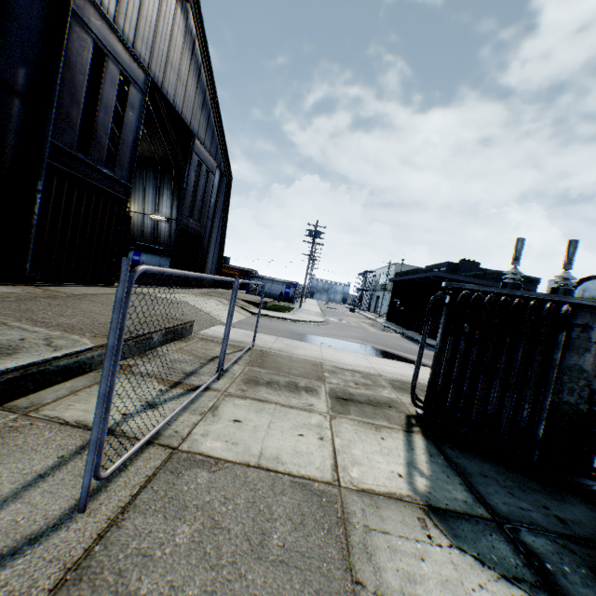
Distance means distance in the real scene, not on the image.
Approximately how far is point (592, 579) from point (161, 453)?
15.3ft

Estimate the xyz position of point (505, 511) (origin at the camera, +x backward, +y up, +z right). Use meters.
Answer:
(-3.74, -2.69, 2.60)

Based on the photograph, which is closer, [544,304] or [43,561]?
[43,561]

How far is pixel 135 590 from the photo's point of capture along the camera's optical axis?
204 centimetres

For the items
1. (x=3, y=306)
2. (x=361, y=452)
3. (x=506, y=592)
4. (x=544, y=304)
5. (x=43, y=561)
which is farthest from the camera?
(x=3, y=306)

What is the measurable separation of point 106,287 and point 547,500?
16.4 metres

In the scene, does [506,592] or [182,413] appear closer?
[506,592]

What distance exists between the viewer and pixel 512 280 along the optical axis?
5551 millimetres

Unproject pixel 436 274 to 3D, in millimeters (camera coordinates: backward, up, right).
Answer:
(-25531, 2035, 11848)

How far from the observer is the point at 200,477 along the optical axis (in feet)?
10.8

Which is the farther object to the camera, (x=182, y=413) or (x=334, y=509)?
(x=182, y=413)

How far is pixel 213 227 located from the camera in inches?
1078

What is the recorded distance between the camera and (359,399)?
6.85m

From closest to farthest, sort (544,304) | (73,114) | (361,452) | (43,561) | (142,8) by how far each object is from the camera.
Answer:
(43,561), (361,452), (544,304), (73,114), (142,8)

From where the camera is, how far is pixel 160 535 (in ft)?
8.17

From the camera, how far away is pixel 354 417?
577 cm

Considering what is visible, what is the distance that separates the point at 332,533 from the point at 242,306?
60.5 feet

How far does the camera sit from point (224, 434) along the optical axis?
4.25m

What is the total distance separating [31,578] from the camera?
6.54 feet

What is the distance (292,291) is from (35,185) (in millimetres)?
32087

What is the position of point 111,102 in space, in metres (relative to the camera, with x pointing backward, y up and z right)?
(-12.52, 8.19, -7.84)

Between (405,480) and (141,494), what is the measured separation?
3.20 m

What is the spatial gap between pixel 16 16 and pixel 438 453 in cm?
1613
